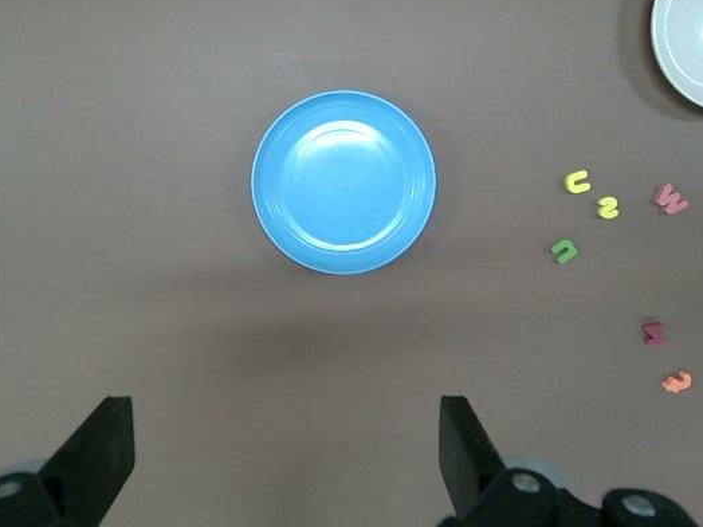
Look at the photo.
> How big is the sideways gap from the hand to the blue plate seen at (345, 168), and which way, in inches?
1.4in right
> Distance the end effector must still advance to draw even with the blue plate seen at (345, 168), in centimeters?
41.8cm
